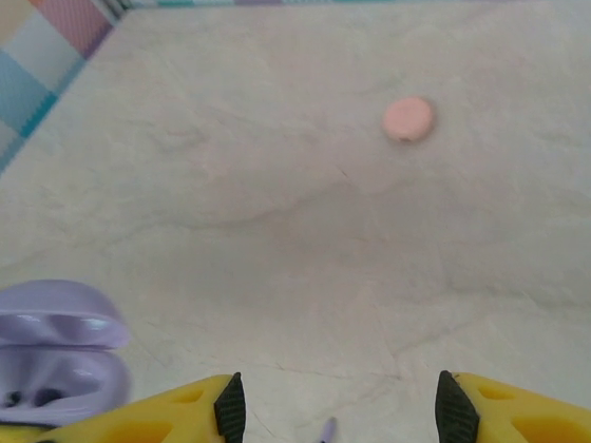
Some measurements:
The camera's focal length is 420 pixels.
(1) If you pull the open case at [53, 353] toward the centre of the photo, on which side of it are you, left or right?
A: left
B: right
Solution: B: right
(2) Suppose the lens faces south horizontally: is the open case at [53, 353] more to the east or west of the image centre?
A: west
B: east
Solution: B: east
